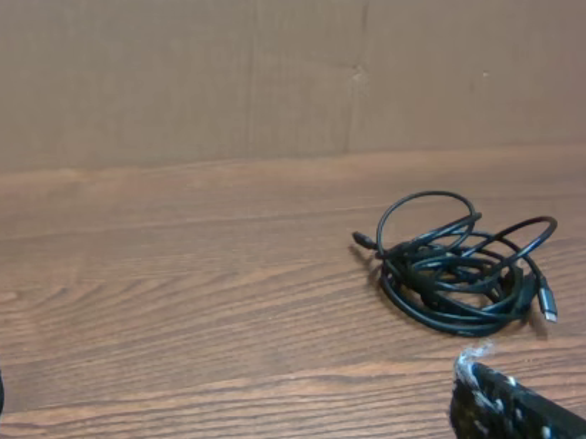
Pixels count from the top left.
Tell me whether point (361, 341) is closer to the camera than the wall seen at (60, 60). yes
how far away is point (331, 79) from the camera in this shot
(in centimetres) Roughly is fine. 63 cm
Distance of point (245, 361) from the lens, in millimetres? 321 mm
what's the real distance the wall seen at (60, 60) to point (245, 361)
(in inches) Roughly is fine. 16 in
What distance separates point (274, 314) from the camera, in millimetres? 367 mm
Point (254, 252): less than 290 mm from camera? no
